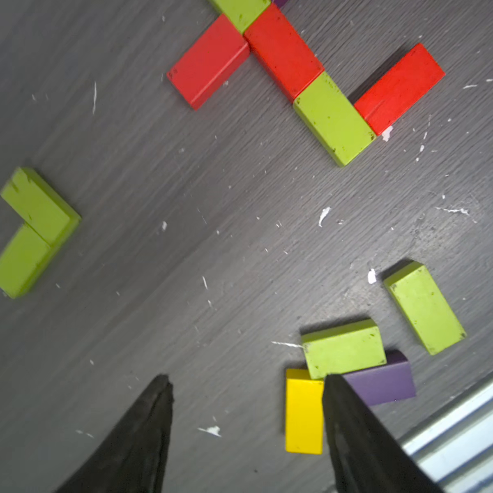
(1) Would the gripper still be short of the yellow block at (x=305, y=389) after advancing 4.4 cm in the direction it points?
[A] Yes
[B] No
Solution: [A]
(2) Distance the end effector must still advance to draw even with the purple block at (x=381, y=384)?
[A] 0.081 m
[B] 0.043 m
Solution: [A]
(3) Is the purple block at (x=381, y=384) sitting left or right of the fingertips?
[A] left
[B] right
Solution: [B]
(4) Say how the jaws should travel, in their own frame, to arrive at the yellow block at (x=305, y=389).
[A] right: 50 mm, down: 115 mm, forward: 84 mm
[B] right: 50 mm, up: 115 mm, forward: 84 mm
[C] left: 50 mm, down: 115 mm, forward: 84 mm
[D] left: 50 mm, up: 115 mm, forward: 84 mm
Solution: [A]
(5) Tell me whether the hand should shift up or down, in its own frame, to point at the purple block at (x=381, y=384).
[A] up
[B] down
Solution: [B]
